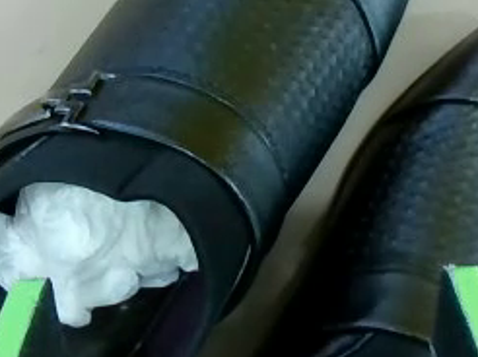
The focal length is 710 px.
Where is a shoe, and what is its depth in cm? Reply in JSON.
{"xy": [218, 82], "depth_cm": 19.6}
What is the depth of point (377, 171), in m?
0.237
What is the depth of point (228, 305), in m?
0.198
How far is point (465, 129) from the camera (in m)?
0.229
